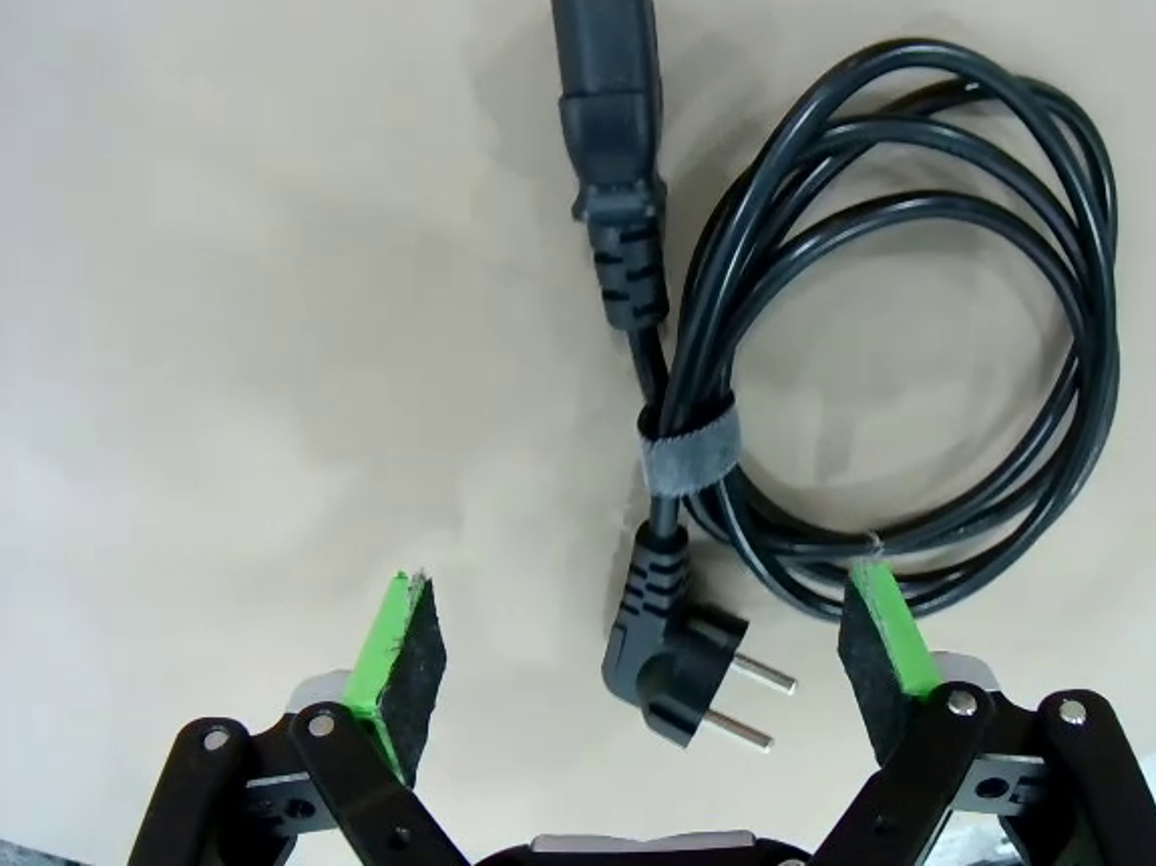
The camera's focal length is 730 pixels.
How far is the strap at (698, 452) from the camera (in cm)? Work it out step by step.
Actual span ~ 2.0 cm
Edges: (646, 475), (738, 435)
Span in pixels = sqrt((738 - 646)**2 + (475 - 435)**2) = 100 px
Distance = focal length * actual span / span in pixels = 730 * 2.0 / 100 = 14.6 cm
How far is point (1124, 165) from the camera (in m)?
0.146
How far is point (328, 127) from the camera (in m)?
0.123
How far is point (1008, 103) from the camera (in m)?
0.120
